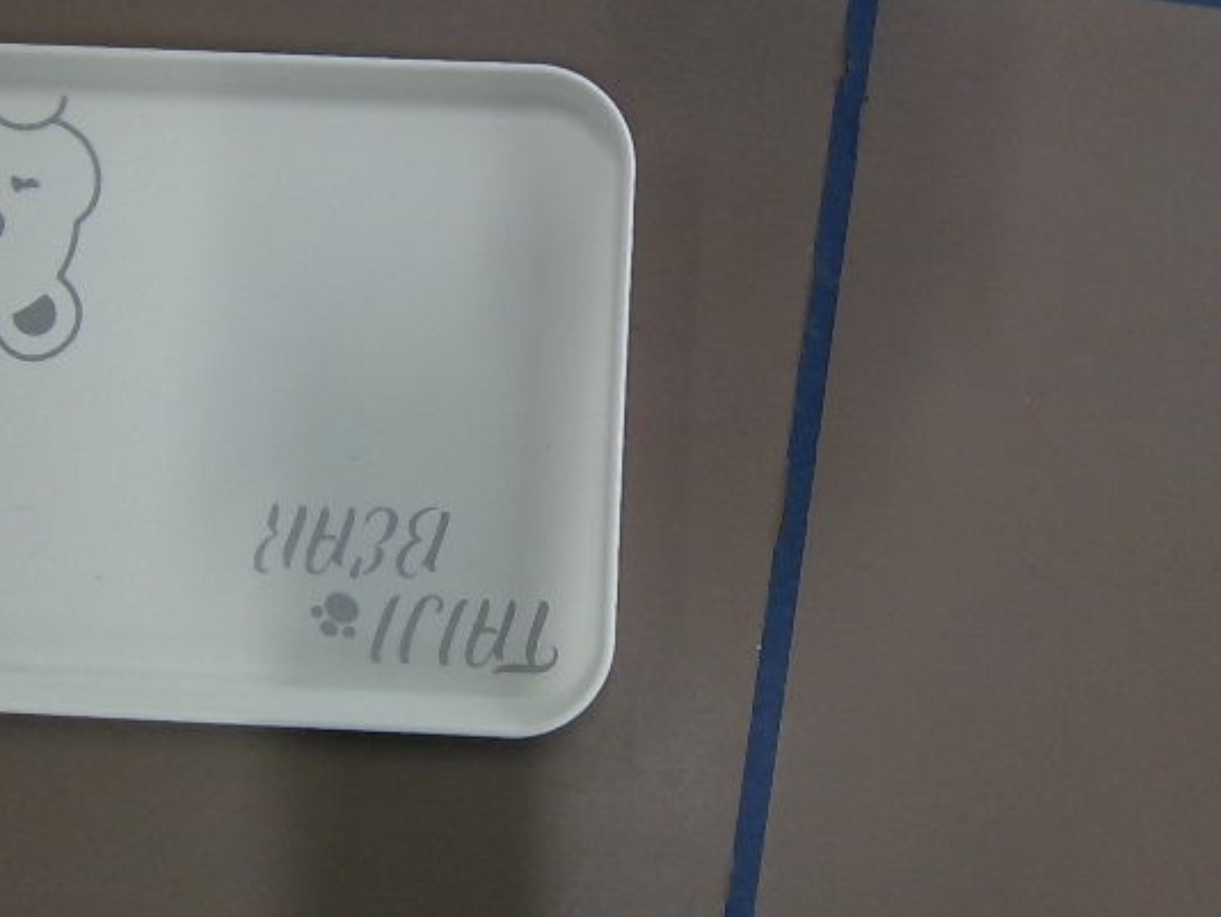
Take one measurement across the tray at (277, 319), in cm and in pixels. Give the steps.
True size ~ 22.6 cm
Opposite edges: (256, 724), (281, 57)
Apparent size = sqrt((281 - 256)**2 + (724 - 57)**2) = 667 px
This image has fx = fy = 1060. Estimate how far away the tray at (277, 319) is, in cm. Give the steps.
Distance = focal length * true size / apparent size = 1060 * 22.6 / 667 = 35.9 cm
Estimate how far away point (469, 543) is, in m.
0.36
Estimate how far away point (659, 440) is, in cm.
36.1
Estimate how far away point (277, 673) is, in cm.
36.2
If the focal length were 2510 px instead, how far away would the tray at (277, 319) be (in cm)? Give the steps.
Distance = focal length * true size / apparent size = 2510 * 22.6 / 667 = 85.0 cm
